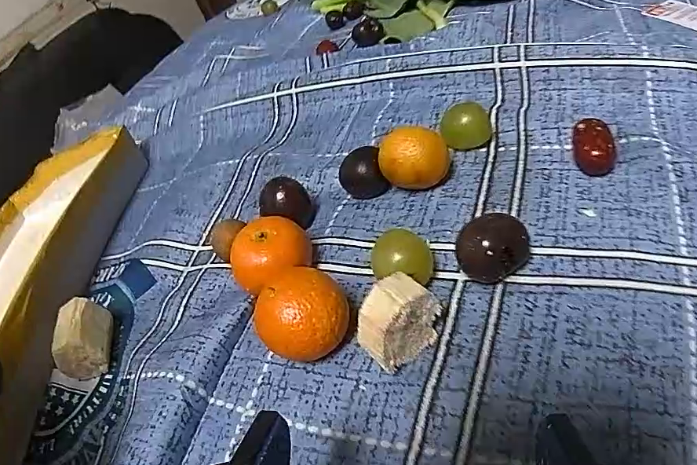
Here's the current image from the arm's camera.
**Question:** Not the length, the width: how wide is the orange fruit @ column 301, row 306 (cm)?
**Answer:** Best guess: 3 cm.

**Question:** Estimate the camera's range to the green fruit @ column 398, row 250. Report lengths in cm.
**Answer:** Maybe 18 cm.

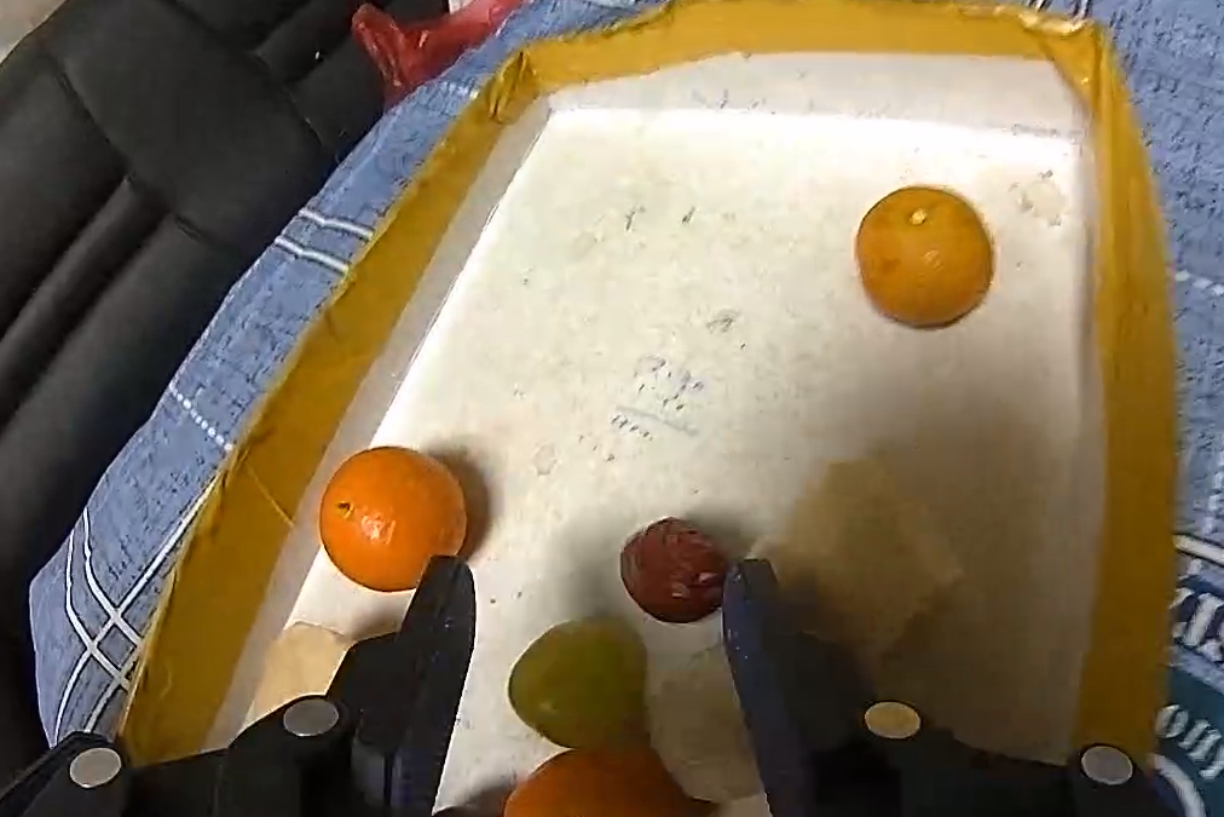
**Question:** Not the length, the width: how wide is the brown fruit @ column 668, row 565 (cm)?
**Answer:** Best guess: 2 cm.

**Question:** Estimate the camera's range to the green fruit @ column 581, row 675. Report lengths in cm.
**Answer:** Maybe 14 cm.

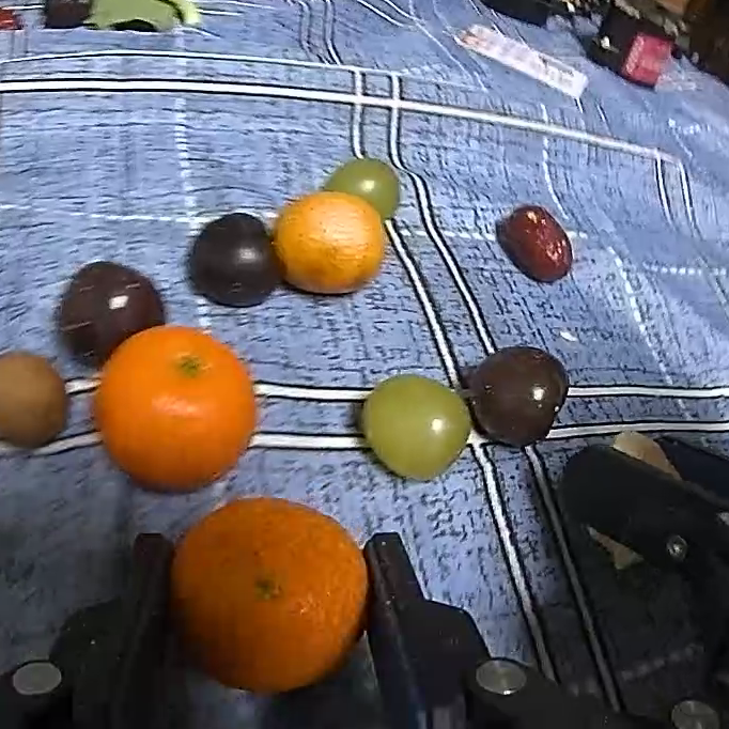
**Question:** Estimate the camera's range to the red date @ column 529, row 231. Report lengths in cm.
**Answer:** Maybe 21 cm.

